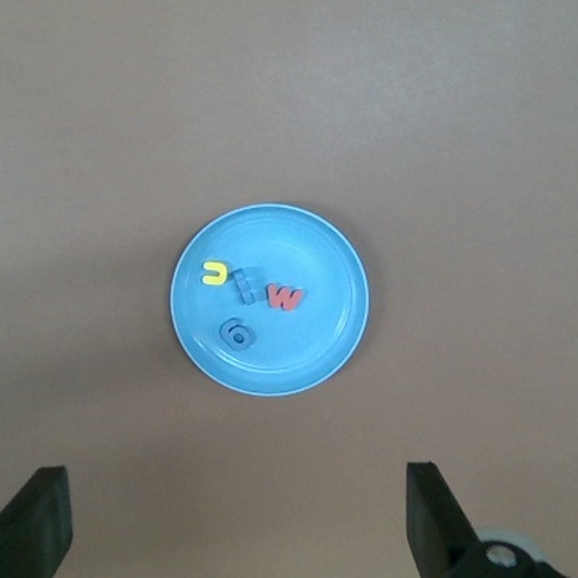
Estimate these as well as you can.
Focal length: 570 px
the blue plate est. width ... 7.7 inches
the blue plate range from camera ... 23.2 inches
